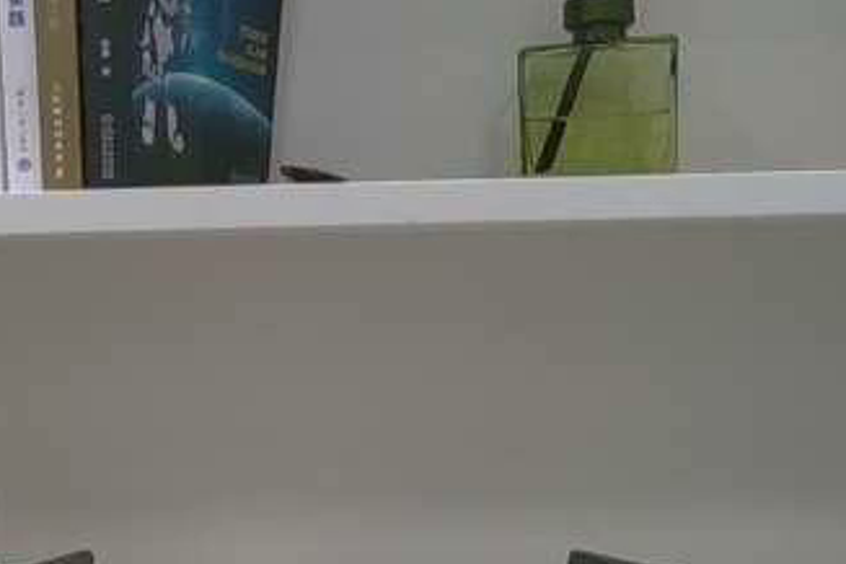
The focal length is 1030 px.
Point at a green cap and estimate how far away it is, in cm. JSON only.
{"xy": [601, 11], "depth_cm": 18.0}
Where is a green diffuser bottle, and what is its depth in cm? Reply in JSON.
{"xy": [601, 91], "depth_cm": 18.1}
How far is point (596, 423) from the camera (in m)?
0.205
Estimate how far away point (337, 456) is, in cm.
20.8
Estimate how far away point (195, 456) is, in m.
0.210
